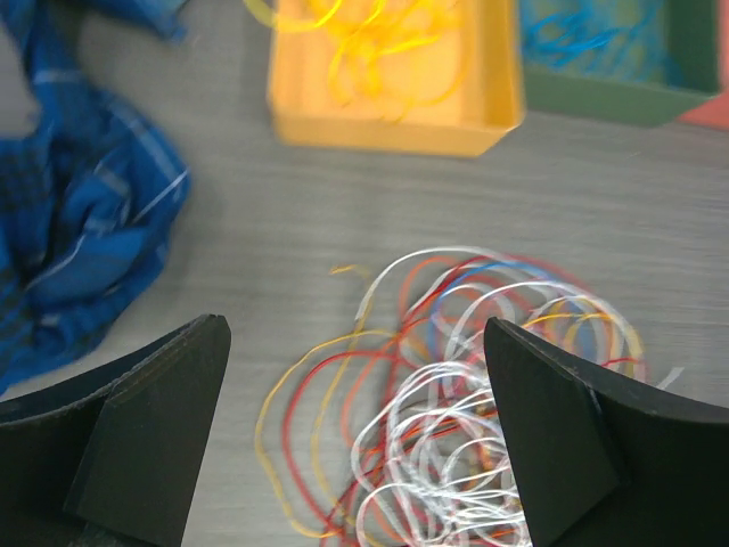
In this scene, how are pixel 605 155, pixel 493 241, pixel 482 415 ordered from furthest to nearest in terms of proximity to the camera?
pixel 605 155 > pixel 493 241 > pixel 482 415

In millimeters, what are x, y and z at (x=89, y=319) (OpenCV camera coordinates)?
(-157, 25, 253)

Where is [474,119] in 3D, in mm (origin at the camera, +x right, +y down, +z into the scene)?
(93, -134, 381)

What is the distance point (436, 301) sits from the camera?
35.1cm

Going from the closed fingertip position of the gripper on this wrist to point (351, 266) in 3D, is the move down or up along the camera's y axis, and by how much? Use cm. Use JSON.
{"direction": "up", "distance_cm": 2.6}

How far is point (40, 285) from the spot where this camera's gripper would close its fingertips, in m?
0.195

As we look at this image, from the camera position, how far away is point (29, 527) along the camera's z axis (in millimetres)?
65

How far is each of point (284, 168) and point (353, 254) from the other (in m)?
0.087

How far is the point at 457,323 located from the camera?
359 mm

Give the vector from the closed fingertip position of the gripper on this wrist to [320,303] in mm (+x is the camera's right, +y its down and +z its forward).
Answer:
(-31, 3, 196)

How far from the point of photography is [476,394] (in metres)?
0.344

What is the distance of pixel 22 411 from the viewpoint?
0.230 feet

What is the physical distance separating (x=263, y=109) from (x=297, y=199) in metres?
0.078

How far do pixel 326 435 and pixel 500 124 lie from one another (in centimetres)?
27.5

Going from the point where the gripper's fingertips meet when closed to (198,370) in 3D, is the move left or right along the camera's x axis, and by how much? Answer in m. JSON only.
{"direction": "left", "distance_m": 0.043}

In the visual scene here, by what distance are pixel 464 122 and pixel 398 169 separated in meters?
0.073

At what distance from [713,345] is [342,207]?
353mm

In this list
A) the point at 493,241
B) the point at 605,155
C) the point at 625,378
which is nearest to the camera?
the point at 625,378

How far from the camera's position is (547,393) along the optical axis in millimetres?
101

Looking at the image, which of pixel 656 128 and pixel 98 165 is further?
pixel 656 128

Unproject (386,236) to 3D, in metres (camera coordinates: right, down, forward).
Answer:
(0.017, -0.032, 0.359)

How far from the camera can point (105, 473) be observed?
7.9cm

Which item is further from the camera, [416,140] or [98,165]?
[416,140]

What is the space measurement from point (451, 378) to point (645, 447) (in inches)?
11.21

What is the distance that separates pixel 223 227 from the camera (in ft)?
1.114

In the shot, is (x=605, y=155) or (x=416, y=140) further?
(x=605, y=155)

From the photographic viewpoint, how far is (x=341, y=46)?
14.32 inches
